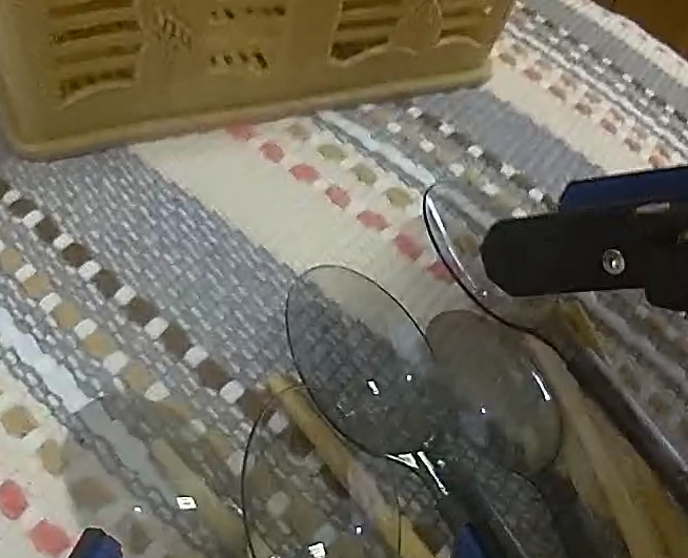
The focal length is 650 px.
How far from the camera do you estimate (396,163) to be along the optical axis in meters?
0.209

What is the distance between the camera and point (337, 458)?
0.147 meters

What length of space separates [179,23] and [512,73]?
0.491 ft

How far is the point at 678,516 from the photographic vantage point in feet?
0.514

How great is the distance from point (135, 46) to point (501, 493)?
15.4 centimetres

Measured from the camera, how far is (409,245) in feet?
0.621

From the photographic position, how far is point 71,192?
17.6cm

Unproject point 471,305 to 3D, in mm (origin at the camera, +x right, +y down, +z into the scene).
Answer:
(36, 7, 182)

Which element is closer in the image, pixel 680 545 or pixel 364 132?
pixel 680 545

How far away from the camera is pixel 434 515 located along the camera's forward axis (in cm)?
14.3

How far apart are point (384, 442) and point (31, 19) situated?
0.141m

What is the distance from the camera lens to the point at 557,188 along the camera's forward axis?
22.1cm

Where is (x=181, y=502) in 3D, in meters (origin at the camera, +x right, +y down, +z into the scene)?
(-0.035, 0.049, 0.133)

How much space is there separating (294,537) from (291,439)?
2.4cm

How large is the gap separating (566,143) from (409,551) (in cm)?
17.0

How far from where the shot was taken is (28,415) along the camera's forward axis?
136 mm

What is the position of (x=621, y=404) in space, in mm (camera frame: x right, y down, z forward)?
(81, 34, 174)

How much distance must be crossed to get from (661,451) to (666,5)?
605 millimetres

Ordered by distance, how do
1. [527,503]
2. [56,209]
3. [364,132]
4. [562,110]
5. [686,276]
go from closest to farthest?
1. [686,276]
2. [527,503]
3. [56,209]
4. [364,132]
5. [562,110]

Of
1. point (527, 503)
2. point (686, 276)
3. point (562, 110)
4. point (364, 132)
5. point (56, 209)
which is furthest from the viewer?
point (562, 110)

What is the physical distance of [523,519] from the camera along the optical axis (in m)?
0.147

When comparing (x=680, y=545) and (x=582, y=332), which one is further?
(x=582, y=332)

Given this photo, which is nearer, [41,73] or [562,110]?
[41,73]
